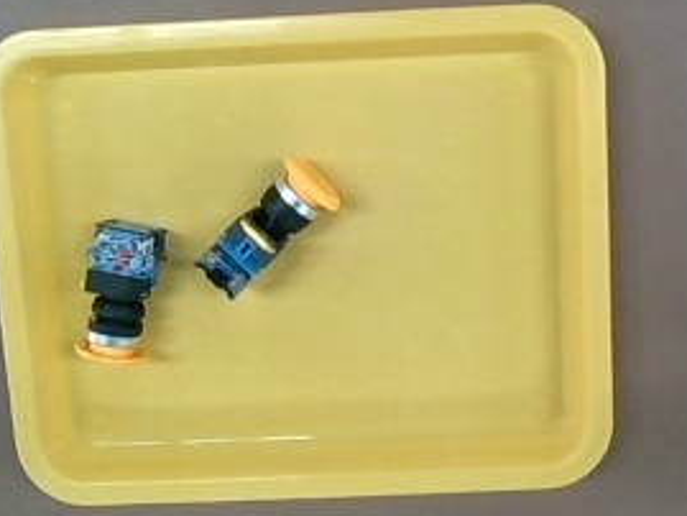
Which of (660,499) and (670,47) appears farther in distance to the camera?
(660,499)

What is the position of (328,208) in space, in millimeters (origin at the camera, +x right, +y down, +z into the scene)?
(-7, -27, 527)

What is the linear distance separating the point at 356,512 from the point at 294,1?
296 mm

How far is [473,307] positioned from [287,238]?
0.112 m

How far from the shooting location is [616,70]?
1.713ft

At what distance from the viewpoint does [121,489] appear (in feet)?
1.902

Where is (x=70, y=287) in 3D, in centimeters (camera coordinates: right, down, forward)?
(-15.4, 1.6, 58.4)

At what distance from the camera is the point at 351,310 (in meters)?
0.567

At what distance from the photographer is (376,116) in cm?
54.3

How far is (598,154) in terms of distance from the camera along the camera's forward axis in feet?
1.672

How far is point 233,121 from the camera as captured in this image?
553 millimetres

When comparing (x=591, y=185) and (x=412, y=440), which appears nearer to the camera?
(x=591, y=185)

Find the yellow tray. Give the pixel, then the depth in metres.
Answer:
(466, 261), 0.554 metres

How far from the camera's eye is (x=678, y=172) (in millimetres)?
529

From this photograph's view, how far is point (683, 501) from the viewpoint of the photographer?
56.5 centimetres

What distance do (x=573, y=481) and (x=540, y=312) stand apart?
96mm

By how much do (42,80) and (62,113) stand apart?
0.021m
